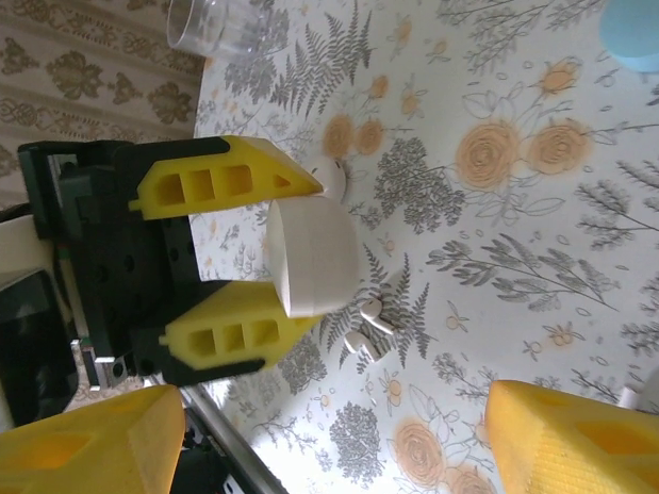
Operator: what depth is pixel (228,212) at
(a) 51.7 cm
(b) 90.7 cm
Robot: a
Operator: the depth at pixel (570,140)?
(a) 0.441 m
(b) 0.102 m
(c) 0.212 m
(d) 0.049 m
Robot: c
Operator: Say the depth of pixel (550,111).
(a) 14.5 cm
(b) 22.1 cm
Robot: b
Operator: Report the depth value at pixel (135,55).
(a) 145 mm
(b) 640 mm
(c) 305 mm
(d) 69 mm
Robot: b
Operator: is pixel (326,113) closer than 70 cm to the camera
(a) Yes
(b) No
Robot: a
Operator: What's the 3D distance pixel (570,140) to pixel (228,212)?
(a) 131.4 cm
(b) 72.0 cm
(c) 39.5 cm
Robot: c
